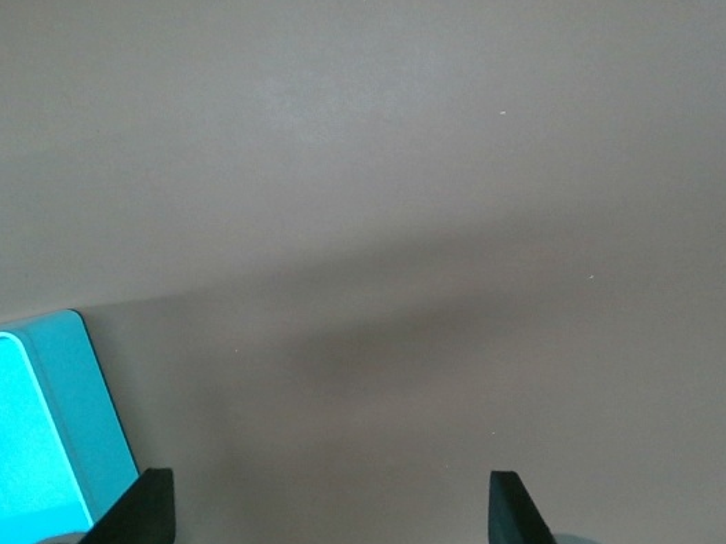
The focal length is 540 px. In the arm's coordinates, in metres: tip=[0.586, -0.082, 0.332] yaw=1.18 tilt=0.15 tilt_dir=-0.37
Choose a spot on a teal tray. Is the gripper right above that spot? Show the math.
Teal tray: at (76, 398)
Going straight down, the gripper lands at: (354, 257)
Offset right in the image ≈ -0.242 m
Offset up in the image ≈ -0.105 m
Image right, in the arm's axes = (cos(yaw), sin(yaw)) = (cos(1.18), sin(1.18)) = (0.381, 0.925)
Image up, in the arm's axes = (-sin(yaw), cos(yaw)) = (-0.925, 0.381)
Move = offset right × image right + offset up × image up = -0.242 × (0.381, 0.925) + (-0.105) × (-0.925, 0.381) = (0.005, -0.264) m
New position = tip + move = (0.586, -0.082) + (0.005, -0.264) = (0.591, -0.346) m
Distance to move = √(0.005² + (-0.264)²) = 0.264 m
Lined up (within 0.02 m)? 0.264 ≥ 0.02, so no
